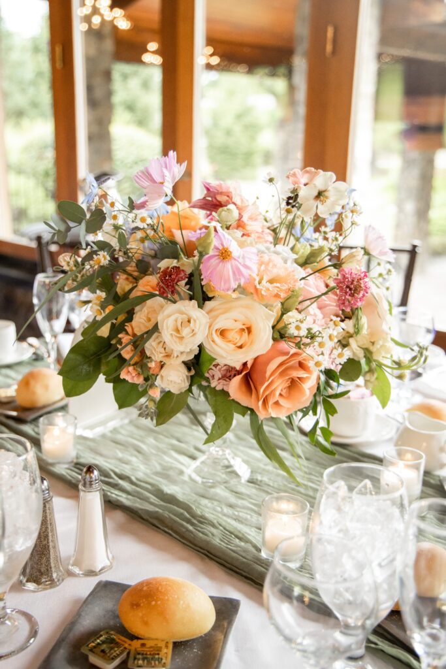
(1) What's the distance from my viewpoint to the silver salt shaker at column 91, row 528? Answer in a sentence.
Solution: That's 95.8 cm.
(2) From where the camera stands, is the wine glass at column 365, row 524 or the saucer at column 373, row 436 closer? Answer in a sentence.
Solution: The wine glass is the nearer one.
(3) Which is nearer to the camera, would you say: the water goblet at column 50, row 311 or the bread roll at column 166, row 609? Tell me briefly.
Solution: Should be the bread roll.
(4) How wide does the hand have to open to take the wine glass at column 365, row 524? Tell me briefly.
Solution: Around 7.7 cm, I'd say.
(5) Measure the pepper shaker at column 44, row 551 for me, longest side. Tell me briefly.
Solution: 11.0 cm end to end.
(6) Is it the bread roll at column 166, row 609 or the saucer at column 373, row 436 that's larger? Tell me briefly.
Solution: The saucer, in real size.
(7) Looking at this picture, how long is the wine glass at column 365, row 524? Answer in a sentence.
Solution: It's about 16.7 cm long.
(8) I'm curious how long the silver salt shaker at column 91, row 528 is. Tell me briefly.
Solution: Approximately 11.1 cm.
